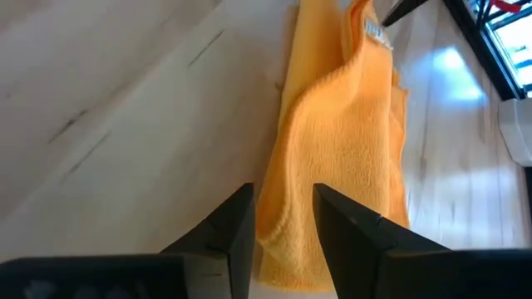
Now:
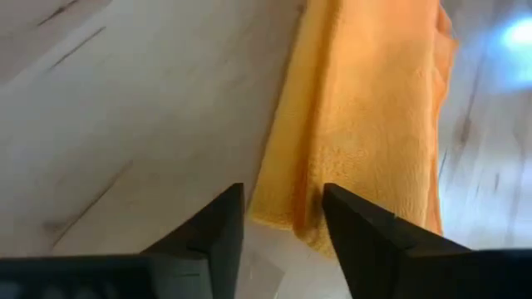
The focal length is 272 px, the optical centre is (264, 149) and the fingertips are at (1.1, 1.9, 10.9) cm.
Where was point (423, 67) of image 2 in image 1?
[376, 115]
